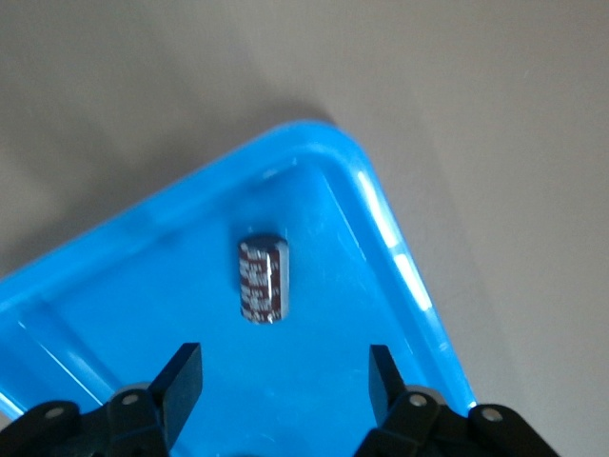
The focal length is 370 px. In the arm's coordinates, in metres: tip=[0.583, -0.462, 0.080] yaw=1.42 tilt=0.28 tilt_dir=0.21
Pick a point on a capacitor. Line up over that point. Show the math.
Capacitor: at (262, 280)
Spot straight below the gripper: (280, 306)
Gap right in the picture ≈ -0.010 m
Gap up in the picture ≈ 0.018 m
Picture right, in the arm's axes = (cos(yaw), sin(yaw)) = (cos(1.42), sin(1.42)) = (0.150, 0.989)
Picture up, in the arm's axes = (-sin(yaw), cos(yaw)) = (-0.989, 0.150)
Move = gap right × picture right + gap up × picture up = -0.010 × (0.150, 0.989) + 0.018 × (-0.989, 0.150) = (-0.019, -0.007) m
Goal = tip + move = (0.583, -0.462) + (-0.019, -0.007) = (0.564, -0.469) m
Distance to move = √((-0.019)² + (-0.007)²) = 0.02025 m
Lined up to begin with (within 0.02 m)? 0.02025 ≥ 0.02, so no
